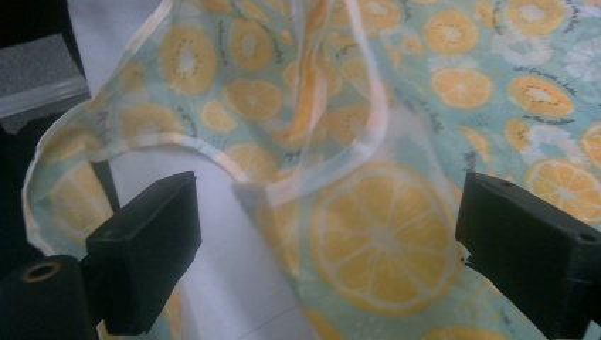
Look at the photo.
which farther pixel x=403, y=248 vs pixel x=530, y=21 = Pixel x=530, y=21
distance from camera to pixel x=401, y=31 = 11in
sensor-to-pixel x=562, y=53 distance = 10in
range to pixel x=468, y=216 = 4in
